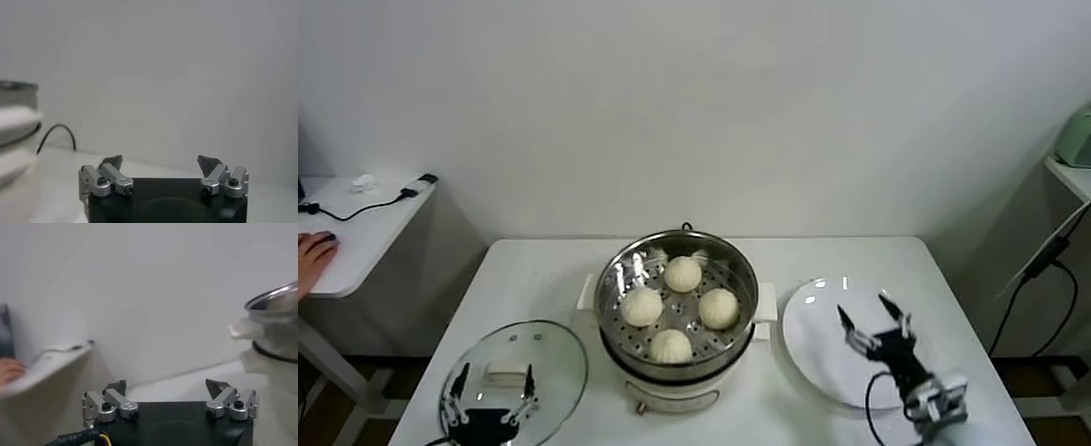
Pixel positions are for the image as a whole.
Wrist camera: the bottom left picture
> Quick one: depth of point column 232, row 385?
52.9 centimeters
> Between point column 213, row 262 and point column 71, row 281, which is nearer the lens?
point column 213, row 262
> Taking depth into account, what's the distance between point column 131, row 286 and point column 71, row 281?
22.0 centimeters
